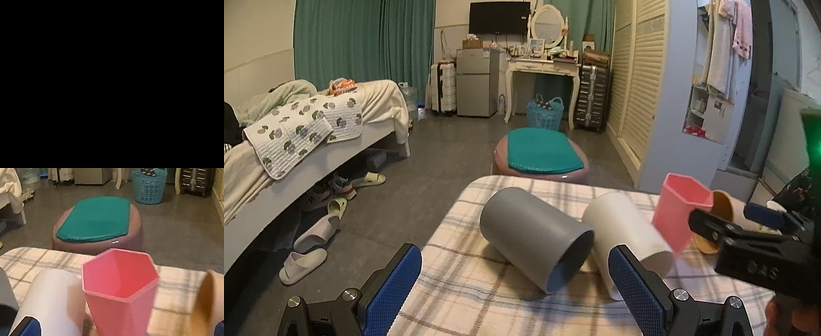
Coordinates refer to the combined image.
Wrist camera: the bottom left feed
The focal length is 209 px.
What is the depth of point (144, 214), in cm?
179.0
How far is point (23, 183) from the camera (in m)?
2.36
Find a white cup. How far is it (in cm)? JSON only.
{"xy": [57, 319], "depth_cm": 17.0}
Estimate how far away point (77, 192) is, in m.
2.32
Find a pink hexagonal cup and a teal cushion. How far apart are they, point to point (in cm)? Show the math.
Pink hexagonal cup: at (120, 302), depth: about 14.8 cm
Teal cushion: at (97, 224), depth: about 55.7 cm
Gap in the image plane: about 14.8 cm
Depth gap = 55.7 - 14.8 = 40.9 cm
Distance = sqrt(gap in the image plane^2 + depth gap^2) = sqrt(14.8^2 + 40.9^2) = 43.5 cm
